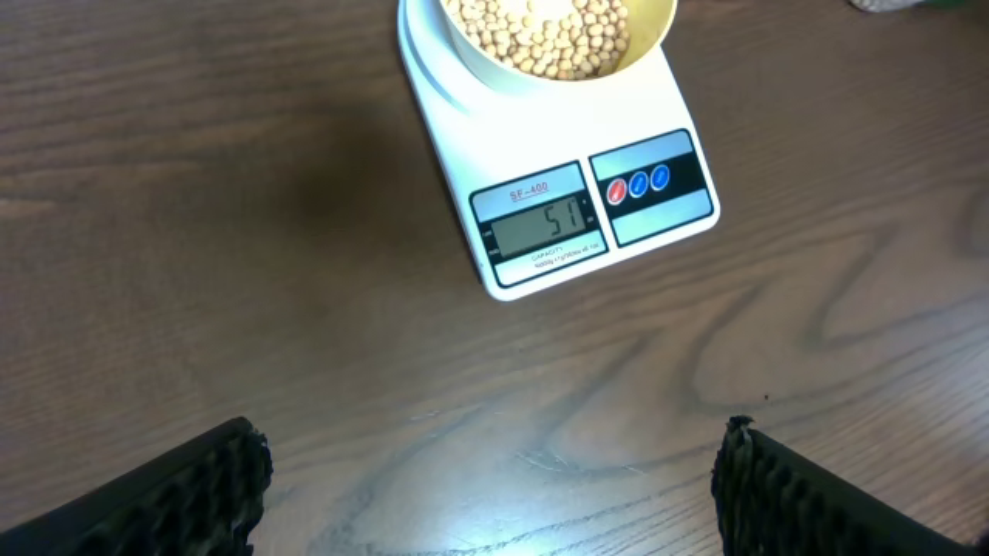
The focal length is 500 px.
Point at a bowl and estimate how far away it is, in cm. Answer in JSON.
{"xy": [489, 64], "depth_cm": 22.5}
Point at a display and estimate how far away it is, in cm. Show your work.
Position in the image: (550, 223)
Edges: (496, 241), (579, 213)
Size in the image = √((579 − 496)² + (241 − 213)²) = 88 px
Real size ≈ 5.0 cm
Depth = focal length × real size / size in the image = 500 × 5.0 / 88 = 28.4 cm
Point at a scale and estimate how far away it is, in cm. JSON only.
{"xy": [575, 167], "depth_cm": 28.3}
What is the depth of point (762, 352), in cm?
30.7
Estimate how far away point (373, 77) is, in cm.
29.5
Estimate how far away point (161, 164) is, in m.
0.27
